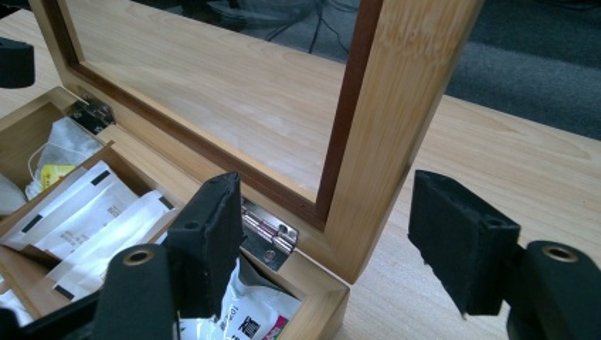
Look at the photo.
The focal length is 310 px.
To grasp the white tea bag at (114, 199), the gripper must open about 1.5 centimeters.
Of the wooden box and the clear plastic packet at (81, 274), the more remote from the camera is the clear plastic packet.
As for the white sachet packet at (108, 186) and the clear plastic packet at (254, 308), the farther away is the white sachet packet.
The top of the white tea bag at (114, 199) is 6.0 centimeters above the table.
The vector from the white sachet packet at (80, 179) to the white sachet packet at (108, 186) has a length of 1.4 centimeters.
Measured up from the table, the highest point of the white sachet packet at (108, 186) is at 6.7 centimeters.
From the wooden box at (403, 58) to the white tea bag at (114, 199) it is 16.8 centimeters.
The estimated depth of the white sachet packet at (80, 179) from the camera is 16.3 centimeters.
